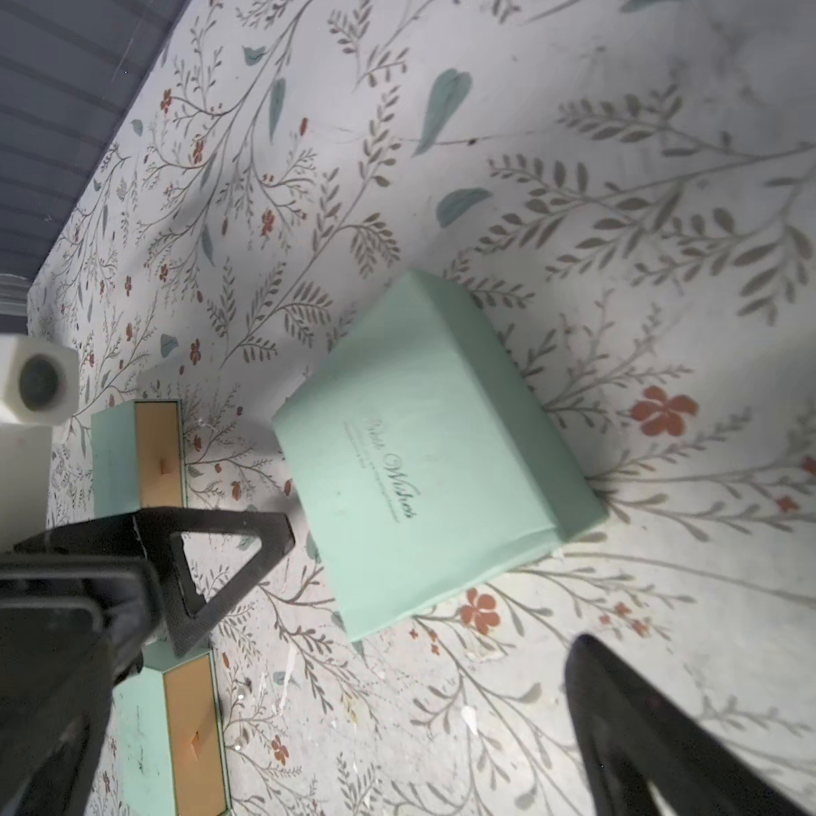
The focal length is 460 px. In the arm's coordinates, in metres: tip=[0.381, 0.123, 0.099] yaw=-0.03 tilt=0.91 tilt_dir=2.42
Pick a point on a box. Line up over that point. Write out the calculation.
Box: pixel (441, 485)
Where the gripper would land: (530, 570)
Offset right in the image ~ -0.011 m
Offset up in the image ~ 0.029 m
Image right, in the arm's axes = (cos(yaw), sin(yaw)) = (cos(-0.03), sin(-0.03)) = (1.000, -0.030)
Image up, in the arm's axes = (-sin(yaw), cos(yaw)) = (0.030, 1.000)
Move = offset right * image right + offset up * image up = -0.011 * (1.000, -0.030) + 0.029 * (0.030, 1.000) = (-0.010, 0.029) m
New position = tip + move = (0.381, 0.123) + (-0.010, 0.029) = (0.371, 0.152) m
Length of the move = sqrt((-0.010)**2 + 0.029**2) = 0.031 m
Lined up to begin with (within 0.02 m)? 0.031 >= 0.02, so no
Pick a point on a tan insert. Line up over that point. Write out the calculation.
Tan insert: pixel (188, 684)
Where the gripper would land: (530, 570)
Offset right in the image ~ -0.218 m
Offset up in the image ~ -0.108 m
Image right, in the arm's axes = (cos(yaw), sin(yaw)) = (cos(-0.03), sin(-0.03)) = (1.000, -0.030)
Image up, in the arm's axes = (-sin(yaw), cos(yaw)) = (0.030, 1.000)
Move = offset right * image right + offset up * image up = -0.218 * (1.000, -0.030) + (-0.108) * (0.030, 1.000) = (-0.221, -0.101) m
New position = tip + move = (0.381, 0.123) + (-0.221, -0.101) = (0.160, 0.022) m
Length of the move = sqrt((-0.221)**2 + (-0.101)**2) = 0.243 m
Lined up to begin with (within 0.02 m)? 0.243 >= 0.02, so no
